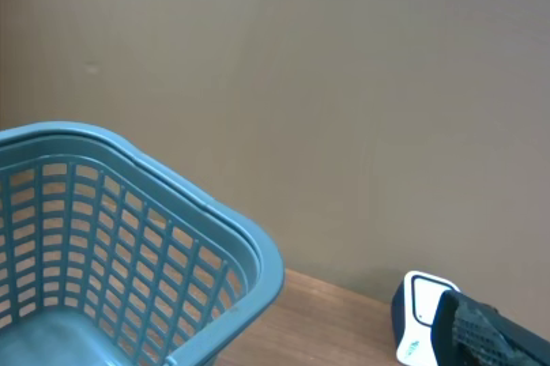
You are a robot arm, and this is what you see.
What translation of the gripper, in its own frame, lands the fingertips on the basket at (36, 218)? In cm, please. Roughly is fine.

left 19 cm, down 20 cm, forward 34 cm

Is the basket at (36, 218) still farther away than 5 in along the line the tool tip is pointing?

yes

